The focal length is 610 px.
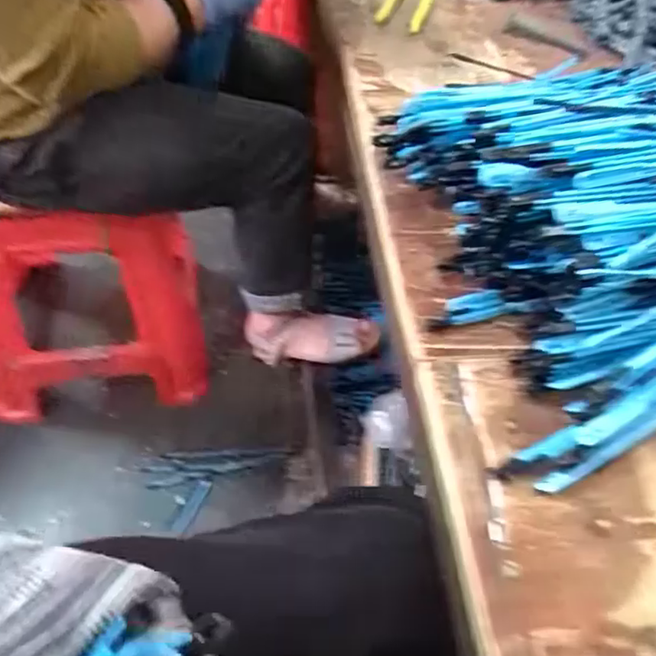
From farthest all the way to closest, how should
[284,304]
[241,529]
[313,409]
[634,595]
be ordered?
[313,409] > [284,304] > [241,529] > [634,595]

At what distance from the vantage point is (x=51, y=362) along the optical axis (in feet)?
3.554

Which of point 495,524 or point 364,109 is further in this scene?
point 364,109

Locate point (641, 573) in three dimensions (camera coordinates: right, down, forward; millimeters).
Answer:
(171, 134, 334)

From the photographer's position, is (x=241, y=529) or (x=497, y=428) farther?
(x=241, y=529)

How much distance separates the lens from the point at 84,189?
762 mm

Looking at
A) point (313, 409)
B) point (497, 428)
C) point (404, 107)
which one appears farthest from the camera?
point (313, 409)

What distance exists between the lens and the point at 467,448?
36.5cm

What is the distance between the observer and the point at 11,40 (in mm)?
557

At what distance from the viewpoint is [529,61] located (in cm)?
67.6

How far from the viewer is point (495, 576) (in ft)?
1.064

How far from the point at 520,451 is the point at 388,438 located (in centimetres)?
59.8

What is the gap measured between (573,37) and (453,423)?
1.722ft

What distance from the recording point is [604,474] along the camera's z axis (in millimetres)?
361

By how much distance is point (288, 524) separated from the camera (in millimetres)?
436

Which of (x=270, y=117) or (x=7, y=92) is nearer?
(x=7, y=92)

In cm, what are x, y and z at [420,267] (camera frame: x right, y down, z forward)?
(6.9, -4.5, 44.7)

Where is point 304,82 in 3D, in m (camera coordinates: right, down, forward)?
(-0.038, -0.408, 0.995)

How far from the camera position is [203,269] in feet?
4.475

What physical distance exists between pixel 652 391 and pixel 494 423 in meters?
0.096

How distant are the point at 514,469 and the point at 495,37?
1.733 feet

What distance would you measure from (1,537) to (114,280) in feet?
4.000
